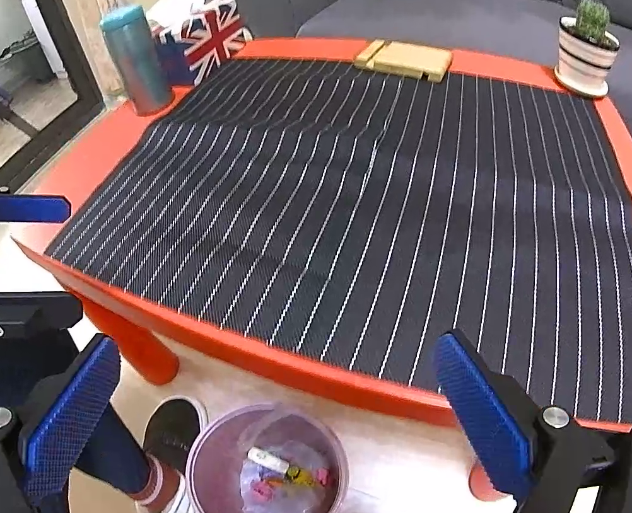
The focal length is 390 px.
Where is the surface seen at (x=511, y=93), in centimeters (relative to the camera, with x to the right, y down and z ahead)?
(26.1, -20.5, 43.1)

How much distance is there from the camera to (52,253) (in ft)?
1.128

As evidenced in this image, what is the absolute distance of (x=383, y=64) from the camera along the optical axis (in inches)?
18.82

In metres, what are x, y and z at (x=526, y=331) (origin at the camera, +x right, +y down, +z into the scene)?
(0.151, 0.055, 0.245)

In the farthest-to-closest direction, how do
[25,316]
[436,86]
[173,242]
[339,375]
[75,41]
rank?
[75,41], [436,86], [173,242], [339,375], [25,316]

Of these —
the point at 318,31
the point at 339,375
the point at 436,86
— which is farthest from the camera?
the point at 318,31

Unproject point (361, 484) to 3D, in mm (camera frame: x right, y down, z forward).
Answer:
(89, 400, 595)

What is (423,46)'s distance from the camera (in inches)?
24.45

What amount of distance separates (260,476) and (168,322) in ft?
1.442

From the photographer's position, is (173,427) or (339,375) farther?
(173,427)

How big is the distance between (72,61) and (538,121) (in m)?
1.743

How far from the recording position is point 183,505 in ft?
1.779

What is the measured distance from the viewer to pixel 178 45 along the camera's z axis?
476 millimetres

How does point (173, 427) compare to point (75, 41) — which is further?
point (75, 41)

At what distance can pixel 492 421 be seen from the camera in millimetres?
80

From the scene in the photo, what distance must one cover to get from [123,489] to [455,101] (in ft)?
2.246

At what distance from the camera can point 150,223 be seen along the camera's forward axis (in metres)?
0.353

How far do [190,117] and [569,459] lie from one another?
510 millimetres

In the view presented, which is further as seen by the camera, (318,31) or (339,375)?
(318,31)

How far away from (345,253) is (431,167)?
12.7 centimetres

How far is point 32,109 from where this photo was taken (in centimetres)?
175.1

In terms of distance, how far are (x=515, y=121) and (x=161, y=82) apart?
1.545 feet

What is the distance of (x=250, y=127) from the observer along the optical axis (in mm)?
419
